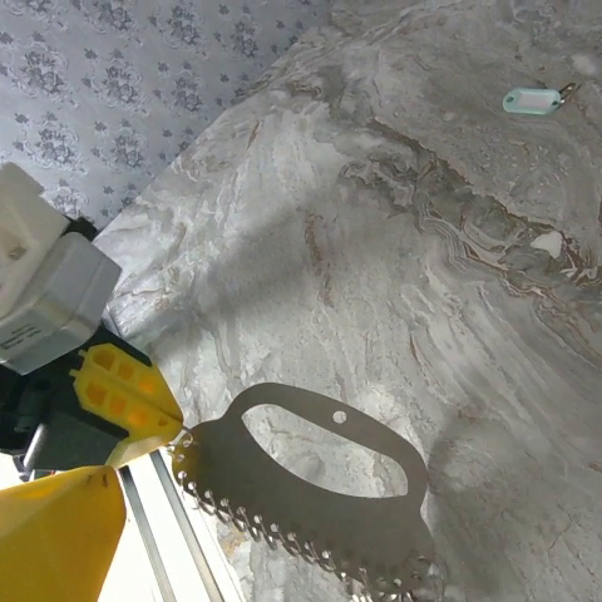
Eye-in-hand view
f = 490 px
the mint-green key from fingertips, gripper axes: right: 5.6 inches; up: 2.0 inches; forward: 14.0 inches
